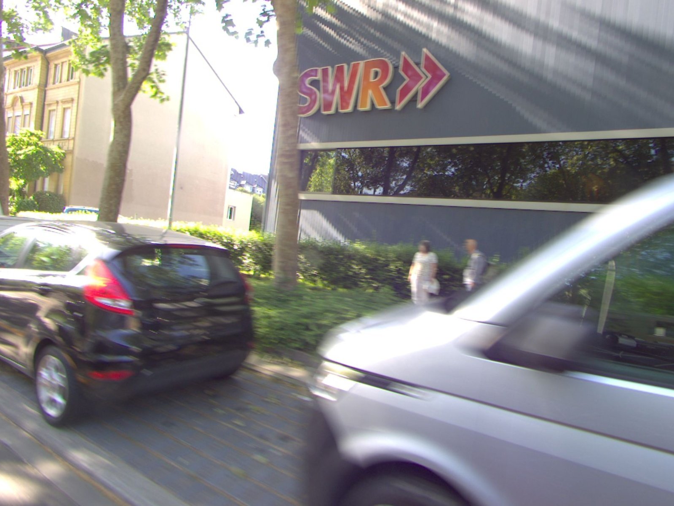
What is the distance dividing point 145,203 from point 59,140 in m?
6.29

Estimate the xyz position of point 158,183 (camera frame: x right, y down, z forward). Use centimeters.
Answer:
(-1338, -498, 3220)

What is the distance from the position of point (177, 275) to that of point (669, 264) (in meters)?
3.19

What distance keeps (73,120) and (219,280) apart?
98.1 ft

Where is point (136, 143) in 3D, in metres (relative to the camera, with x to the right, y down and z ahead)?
(-14.19, -7.41, 30.61)

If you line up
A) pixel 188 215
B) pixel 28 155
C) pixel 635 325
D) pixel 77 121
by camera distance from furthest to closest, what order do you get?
pixel 188 215
pixel 77 121
pixel 28 155
pixel 635 325

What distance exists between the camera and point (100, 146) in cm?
2867

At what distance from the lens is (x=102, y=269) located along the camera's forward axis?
314 centimetres

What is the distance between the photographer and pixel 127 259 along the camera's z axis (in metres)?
3.23

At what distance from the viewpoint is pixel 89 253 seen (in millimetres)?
3206

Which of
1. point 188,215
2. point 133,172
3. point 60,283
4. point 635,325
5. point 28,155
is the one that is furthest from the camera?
point 188,215

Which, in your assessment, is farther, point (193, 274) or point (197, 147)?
point (197, 147)

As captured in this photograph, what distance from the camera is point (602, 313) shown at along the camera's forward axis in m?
1.26

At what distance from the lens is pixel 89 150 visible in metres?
28.1

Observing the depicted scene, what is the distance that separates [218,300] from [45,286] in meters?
1.26

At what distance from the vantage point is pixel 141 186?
31.1 metres

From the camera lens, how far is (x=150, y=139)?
3151 cm

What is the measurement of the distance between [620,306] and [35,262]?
171 inches

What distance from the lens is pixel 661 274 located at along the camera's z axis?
1.20 metres

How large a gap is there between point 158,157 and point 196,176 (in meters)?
3.52

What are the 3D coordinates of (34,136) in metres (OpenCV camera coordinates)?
(-18.78, -6.94, 27.19)

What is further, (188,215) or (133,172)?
(188,215)

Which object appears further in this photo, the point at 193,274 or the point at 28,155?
the point at 28,155
